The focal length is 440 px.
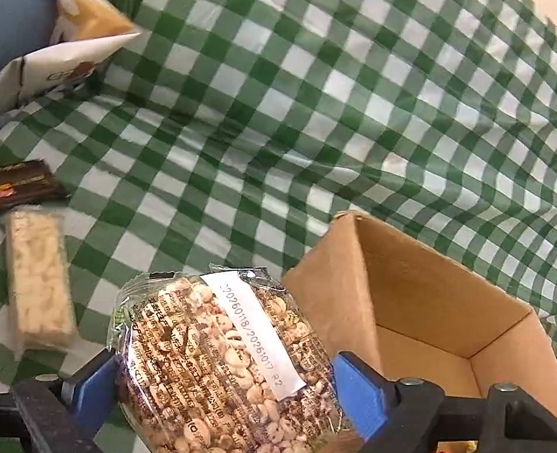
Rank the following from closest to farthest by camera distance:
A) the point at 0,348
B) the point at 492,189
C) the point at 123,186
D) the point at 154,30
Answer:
the point at 0,348 < the point at 123,186 < the point at 154,30 < the point at 492,189

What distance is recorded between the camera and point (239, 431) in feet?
0.41

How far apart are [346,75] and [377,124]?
0.248 ft

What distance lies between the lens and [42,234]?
0.946 feet

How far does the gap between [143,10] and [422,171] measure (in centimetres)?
41.5

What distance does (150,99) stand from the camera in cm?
50.8

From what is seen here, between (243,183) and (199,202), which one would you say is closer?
(199,202)

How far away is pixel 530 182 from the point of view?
619 millimetres

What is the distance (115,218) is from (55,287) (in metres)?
0.12

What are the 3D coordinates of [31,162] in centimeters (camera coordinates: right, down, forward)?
(-22.0, -6.1, 34.2)

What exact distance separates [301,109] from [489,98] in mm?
287

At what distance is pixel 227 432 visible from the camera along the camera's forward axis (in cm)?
12.4

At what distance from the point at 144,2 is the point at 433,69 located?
37.7cm

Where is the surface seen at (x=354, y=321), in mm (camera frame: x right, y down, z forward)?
(47, 57, 259)

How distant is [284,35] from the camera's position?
1.541 ft

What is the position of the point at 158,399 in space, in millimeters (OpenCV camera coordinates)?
(-37, 54, 124)

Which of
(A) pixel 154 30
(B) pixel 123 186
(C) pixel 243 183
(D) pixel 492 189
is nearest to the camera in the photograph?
(B) pixel 123 186

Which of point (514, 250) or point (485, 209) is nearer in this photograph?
point (485, 209)

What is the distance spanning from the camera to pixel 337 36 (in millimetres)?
495

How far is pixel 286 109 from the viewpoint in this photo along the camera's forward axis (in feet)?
1.67

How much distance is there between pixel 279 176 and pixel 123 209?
0.24 meters

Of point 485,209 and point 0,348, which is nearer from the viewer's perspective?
point 0,348

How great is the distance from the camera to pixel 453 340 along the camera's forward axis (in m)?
0.46
